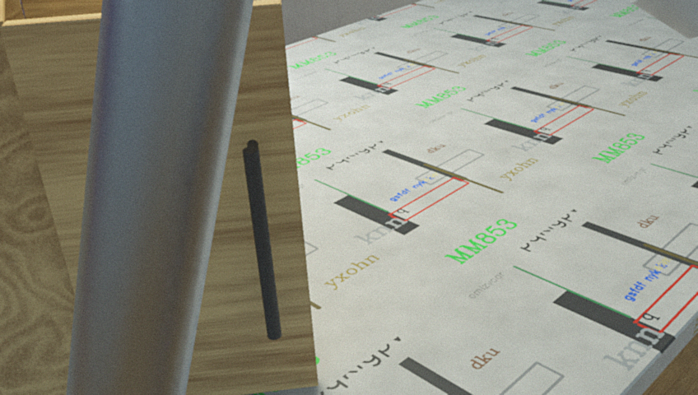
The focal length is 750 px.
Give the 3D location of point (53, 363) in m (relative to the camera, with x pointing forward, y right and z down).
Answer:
(0.589, -0.231, 0.130)

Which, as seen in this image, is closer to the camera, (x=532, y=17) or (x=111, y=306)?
(x=111, y=306)

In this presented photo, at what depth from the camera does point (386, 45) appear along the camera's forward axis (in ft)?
4.69

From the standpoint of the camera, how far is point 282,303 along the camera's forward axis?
582 millimetres

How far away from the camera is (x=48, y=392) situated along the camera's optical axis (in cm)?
59.9

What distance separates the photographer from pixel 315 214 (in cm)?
88.3

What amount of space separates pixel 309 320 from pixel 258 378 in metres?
0.07

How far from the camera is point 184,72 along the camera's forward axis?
0.748ft

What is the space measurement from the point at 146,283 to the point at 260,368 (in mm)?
370

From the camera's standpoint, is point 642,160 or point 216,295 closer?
point 216,295

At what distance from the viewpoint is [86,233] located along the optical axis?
10.23 inches

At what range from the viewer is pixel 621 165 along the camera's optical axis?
94.8 cm

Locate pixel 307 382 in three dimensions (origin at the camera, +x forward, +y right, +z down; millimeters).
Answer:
(623, -34, 153)

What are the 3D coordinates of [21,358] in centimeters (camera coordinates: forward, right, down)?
(57.7, -25.1, 12.3)

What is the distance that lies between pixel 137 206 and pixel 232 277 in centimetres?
32.7

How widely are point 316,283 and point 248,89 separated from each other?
309 millimetres

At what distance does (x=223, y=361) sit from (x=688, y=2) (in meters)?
0.42

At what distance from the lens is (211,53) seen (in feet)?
0.75

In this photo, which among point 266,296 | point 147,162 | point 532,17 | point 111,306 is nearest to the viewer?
point 147,162

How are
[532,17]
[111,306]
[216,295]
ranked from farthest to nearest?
[532,17] > [216,295] > [111,306]

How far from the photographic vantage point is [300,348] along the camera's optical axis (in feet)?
1.99

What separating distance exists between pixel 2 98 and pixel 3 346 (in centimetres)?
19.6
